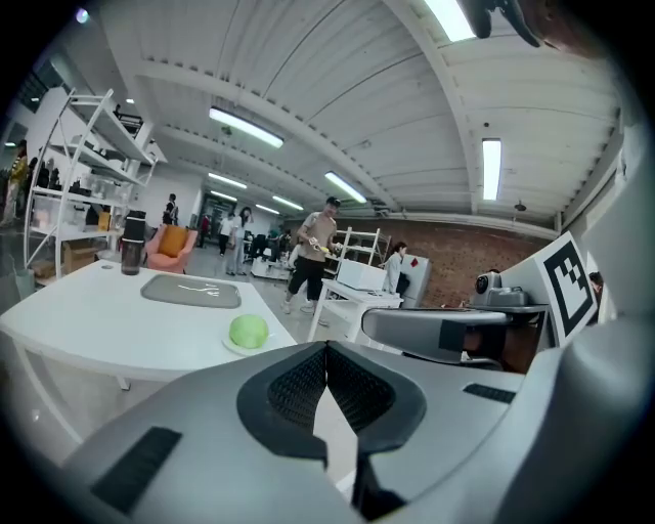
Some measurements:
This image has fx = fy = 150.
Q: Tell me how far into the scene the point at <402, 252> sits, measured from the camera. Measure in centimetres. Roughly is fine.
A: 247 cm.
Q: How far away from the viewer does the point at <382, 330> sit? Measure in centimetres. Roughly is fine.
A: Roughly 11 cm.
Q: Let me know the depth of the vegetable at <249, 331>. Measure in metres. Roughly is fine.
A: Looks like 0.33 m.
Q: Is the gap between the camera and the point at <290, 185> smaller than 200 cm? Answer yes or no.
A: No.
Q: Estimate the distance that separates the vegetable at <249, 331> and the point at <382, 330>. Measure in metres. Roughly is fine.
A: The distance is about 0.33 m.
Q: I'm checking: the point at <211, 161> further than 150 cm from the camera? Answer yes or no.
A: Yes.
